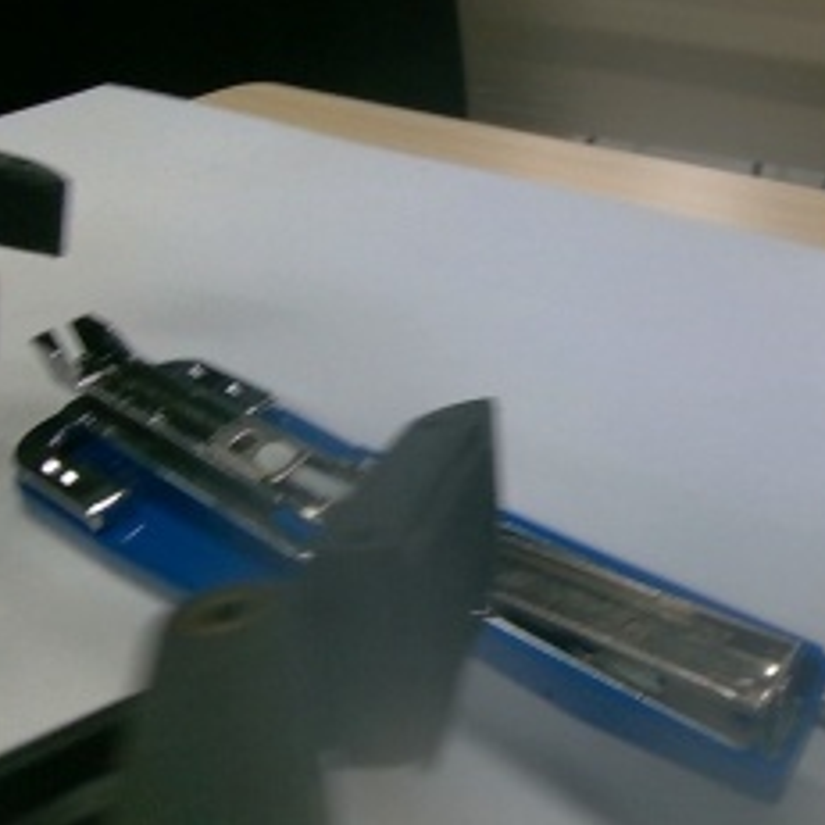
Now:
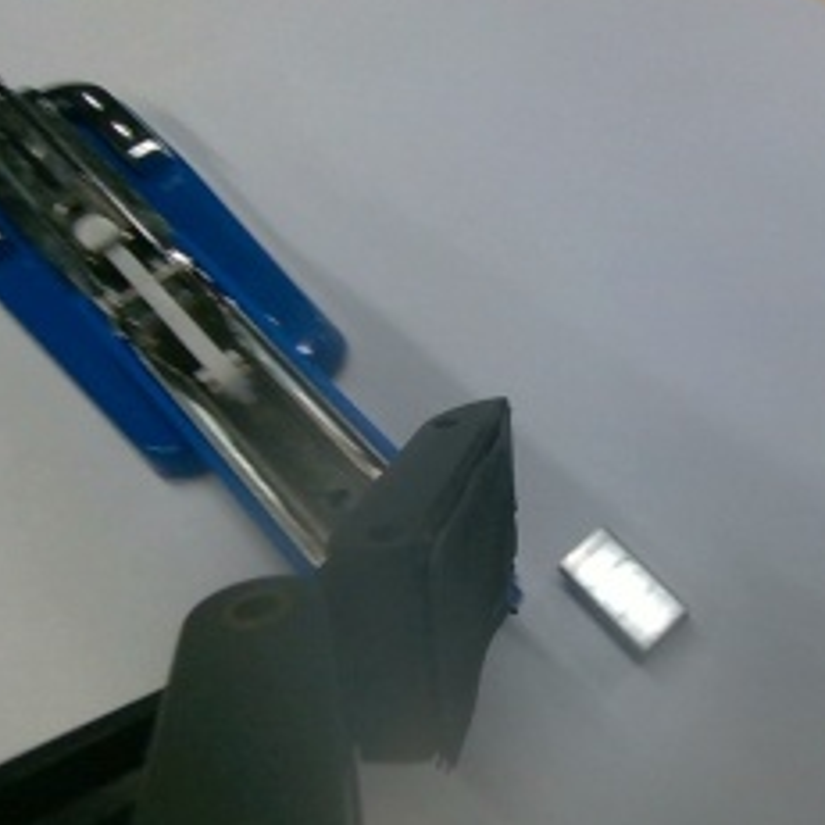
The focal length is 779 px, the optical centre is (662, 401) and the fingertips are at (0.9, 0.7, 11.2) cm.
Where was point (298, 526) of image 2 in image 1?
[615, 681]
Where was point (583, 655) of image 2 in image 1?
out of view
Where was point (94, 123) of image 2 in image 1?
[211, 386]
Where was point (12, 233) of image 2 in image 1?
[140, 488]
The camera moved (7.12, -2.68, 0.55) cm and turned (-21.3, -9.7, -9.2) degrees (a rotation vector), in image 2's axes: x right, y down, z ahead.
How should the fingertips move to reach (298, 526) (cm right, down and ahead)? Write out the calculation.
Match in image 1: (615, 681)
Lens distortion: small
With the camera's turn undone = (615, 681) rotated by (21.3, 9.7, 9.2) degrees = (728, 381)
Parallax in x = 728 − 298 = 430 px
Pixels from centre = 728 − 662 = 66 px
Depth = (focal length × move right − pixels from centre × move ahead) ÷ parallax = (779 × 7.12 − 66 × 0.55) ÷ 430 = (5546.48 − 36.3) ÷ 430 = 5510.18 ÷ 430 = 12.8 cm
Right of the camera = (x − centre x) × depth ÷ focal length = (298 − 662) × 12.8 ÷ 779 = -6.0 cm
Down from the camera = (y − centre y) × depth ÷ focal length = (526 − 401) × 12.8 ÷ 779 = 2.1 cm
Offset = (right, down, depth) − fingertips = (-6.0, 2.1, 12.8) − (0.9, 0.7, 11.2) = (-6.9, 1.4, 1.6) cm
Would the fingertips close on that exact spot? no
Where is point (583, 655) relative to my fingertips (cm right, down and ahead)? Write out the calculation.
Match in image 1: out of view, so can't triangulate
Estimated depth ≈ 15.0 cm
Right of the camera = (x − centre x) × depth ÷ focal length = (583 − 662) × 15.0 ÷ 779 = -1.5 cm
Down from the camera = (y − centre y) × depth ÷ focal length = (655 − 401) × 15.0 ÷ 779 = 4.9 cm
Offset = (right, down, depth) − fingertips = (-1.5, 4.9, 15.0) − (0.9, 0.7, 11.2) = (-2.4, 4.2, 3.8) cm
Would the fingertips close on that exact spot? no
